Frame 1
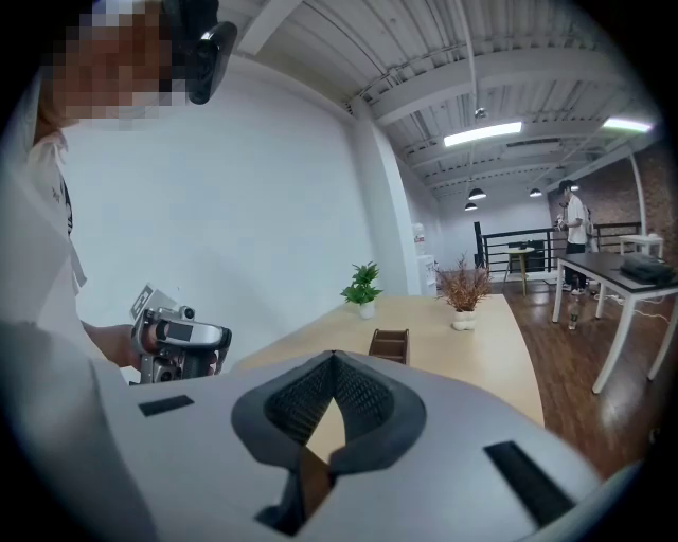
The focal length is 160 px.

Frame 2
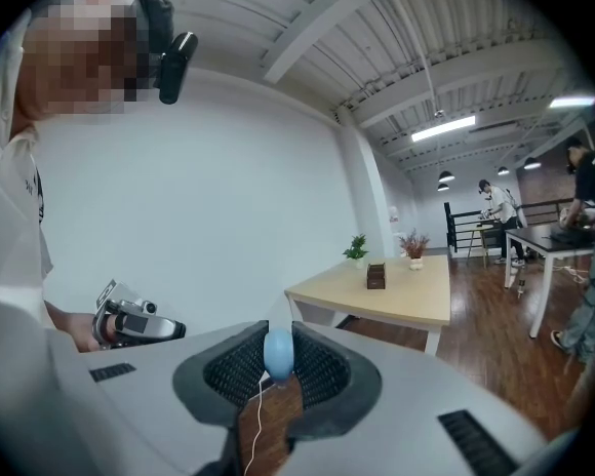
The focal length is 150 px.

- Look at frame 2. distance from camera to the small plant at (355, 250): 49.2 inches
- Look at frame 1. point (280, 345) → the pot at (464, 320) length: 30.7 inches
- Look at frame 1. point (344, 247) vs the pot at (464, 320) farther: Point (344, 247)
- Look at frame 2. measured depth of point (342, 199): 68.2 inches
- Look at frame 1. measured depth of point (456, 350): 15.6 inches
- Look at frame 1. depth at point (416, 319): 25.7 inches
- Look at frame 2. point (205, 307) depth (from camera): 28.7 inches
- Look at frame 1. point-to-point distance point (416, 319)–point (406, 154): 126.5 inches
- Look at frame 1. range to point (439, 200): 146.8 inches
